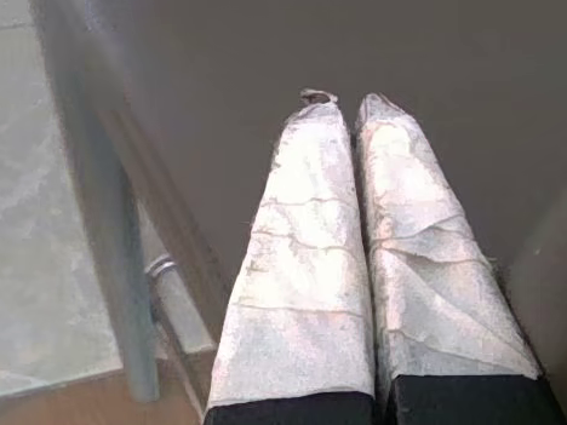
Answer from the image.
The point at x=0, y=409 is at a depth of 0.801 m.
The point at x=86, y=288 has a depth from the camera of 0.895 m.
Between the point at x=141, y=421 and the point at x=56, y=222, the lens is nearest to the point at x=141, y=421.
